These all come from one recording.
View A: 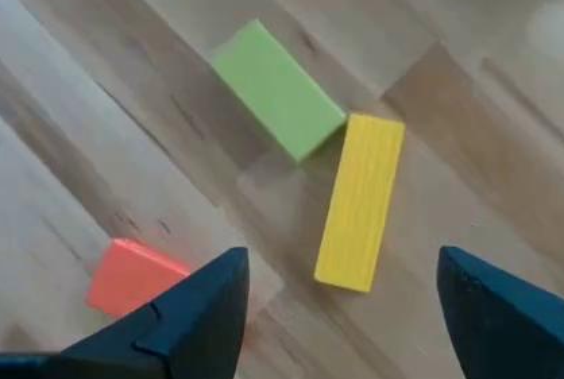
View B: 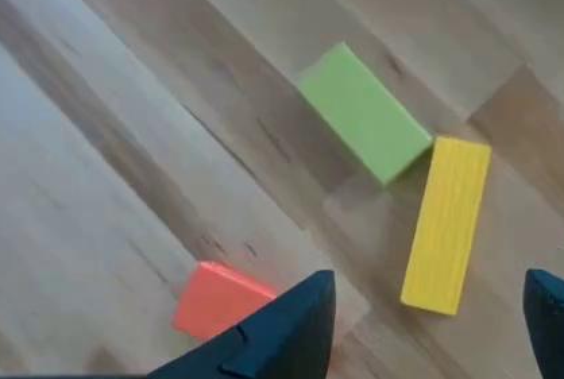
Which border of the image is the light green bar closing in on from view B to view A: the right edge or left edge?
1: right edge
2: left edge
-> 2
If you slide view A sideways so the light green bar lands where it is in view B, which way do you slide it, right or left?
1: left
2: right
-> 2
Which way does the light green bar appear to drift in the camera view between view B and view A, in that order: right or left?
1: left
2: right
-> 1
